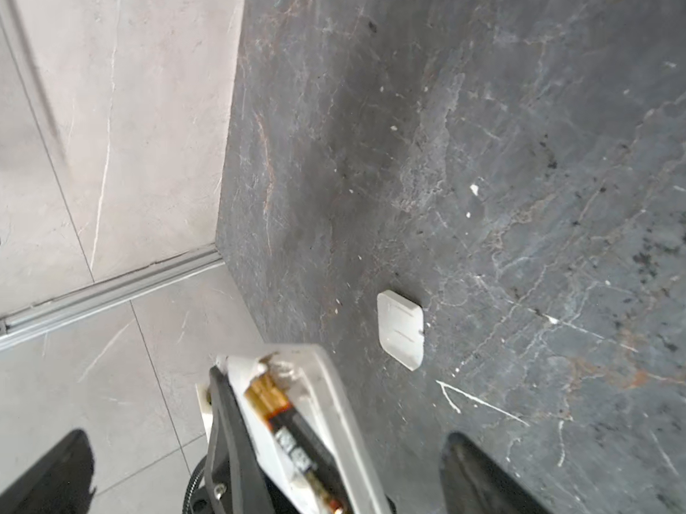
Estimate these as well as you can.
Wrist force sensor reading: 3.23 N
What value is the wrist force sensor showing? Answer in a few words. 3.23 N
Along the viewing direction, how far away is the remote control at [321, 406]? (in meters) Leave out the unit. 0.107
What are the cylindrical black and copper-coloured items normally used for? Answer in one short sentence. They are batteries, used to power small electronic devices.
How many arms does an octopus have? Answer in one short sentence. An octopus has eight arms.
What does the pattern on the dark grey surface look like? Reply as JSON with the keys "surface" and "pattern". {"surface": "dark grey surface", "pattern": "marble-like with pale veins and speckles"}
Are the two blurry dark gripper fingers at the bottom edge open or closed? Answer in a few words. Open, spread apart
